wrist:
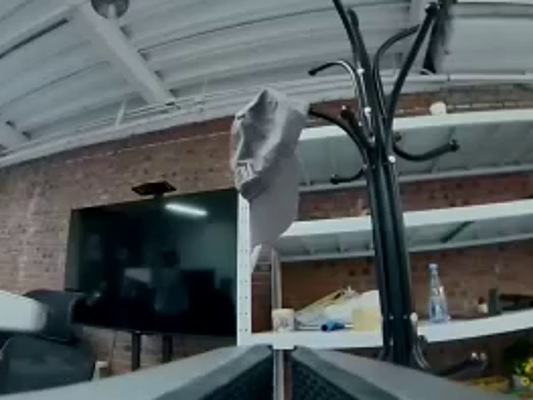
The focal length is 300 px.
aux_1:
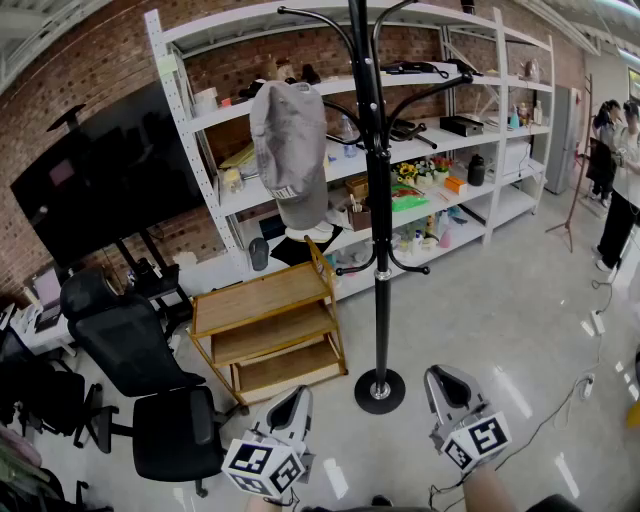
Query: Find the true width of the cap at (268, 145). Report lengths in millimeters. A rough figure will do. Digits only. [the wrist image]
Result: 107
